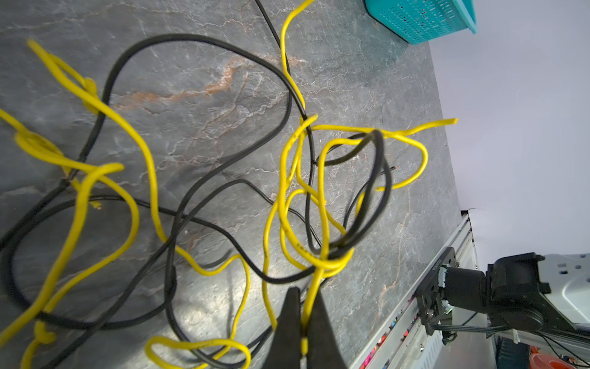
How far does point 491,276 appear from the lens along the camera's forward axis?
0.324 m

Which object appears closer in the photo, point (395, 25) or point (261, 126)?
point (261, 126)

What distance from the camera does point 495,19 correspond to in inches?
19.48

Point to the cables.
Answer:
(322, 197)

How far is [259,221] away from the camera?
16.6cm

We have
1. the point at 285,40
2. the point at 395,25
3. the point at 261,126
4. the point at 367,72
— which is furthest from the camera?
the point at 395,25

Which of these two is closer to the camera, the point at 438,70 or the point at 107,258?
the point at 107,258

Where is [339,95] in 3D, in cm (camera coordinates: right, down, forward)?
(5.0, -10.0, 25.7)

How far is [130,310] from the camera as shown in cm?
11.1

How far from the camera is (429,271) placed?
0.371 metres

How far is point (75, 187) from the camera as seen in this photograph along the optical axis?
0.336ft

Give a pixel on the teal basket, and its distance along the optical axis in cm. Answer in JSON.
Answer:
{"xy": [421, 19], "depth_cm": 34.6}

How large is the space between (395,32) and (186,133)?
1.390 ft

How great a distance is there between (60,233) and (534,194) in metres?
0.801

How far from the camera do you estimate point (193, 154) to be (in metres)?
0.141

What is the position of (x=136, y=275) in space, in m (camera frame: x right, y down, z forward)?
(-0.089, 0.048, 0.114)

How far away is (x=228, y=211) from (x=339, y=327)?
160mm

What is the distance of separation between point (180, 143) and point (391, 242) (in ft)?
0.927

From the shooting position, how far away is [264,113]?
0.596 ft
